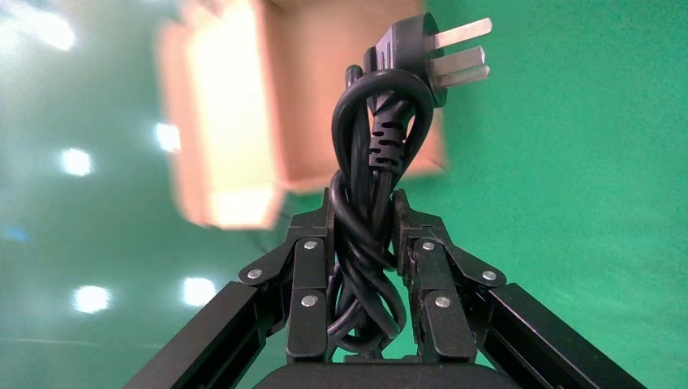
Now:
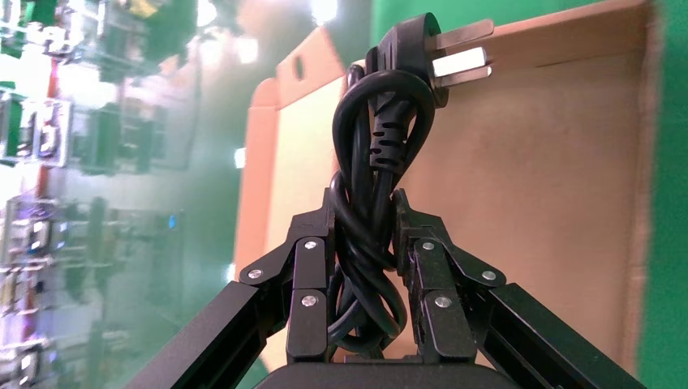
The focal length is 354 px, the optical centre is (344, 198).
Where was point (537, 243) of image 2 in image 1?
hidden
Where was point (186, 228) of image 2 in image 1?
[100, 173]
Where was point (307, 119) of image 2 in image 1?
[220, 42]
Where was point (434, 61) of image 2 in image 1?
moved
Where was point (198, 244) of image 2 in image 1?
[120, 181]
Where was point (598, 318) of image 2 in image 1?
hidden
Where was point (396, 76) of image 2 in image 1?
moved
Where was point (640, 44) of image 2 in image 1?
out of view
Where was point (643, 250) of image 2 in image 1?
hidden
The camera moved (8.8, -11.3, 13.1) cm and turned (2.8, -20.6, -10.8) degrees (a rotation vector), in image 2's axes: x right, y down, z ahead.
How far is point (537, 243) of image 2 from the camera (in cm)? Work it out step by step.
In image 1: hidden, so can't triangulate
Estimated depth ≈ 22.1 cm
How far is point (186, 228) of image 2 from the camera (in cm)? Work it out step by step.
In image 1: (100, 173)
Lens distortion: small
Without the rotation = (100, 173) rotated by (-2.8, 20.6, 10.8) degrees = (262, 165)
Shift in x = 262 - 186 = 76 px
Pixels from centre = 262 - 344 = -82 px
Depth = (focal length * move right - pixels from centre * move ahead) / shift = (354 * 8.8 - (-82) * 13.1) / 76 = (3115.2 - (-1074.2)) / 76 = 4189.4 / 76 = 55.1 cm
